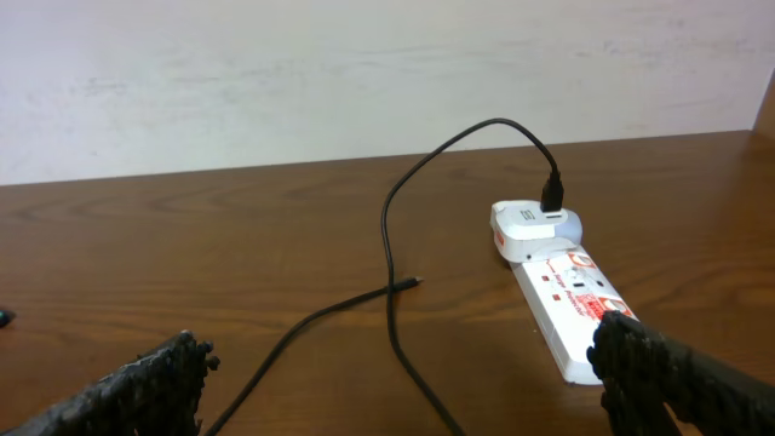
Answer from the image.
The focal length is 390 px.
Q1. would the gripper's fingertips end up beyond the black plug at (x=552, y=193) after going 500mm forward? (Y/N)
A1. Y

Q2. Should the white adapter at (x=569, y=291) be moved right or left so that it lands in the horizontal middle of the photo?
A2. left

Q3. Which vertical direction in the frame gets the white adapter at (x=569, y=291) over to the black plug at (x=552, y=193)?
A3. up

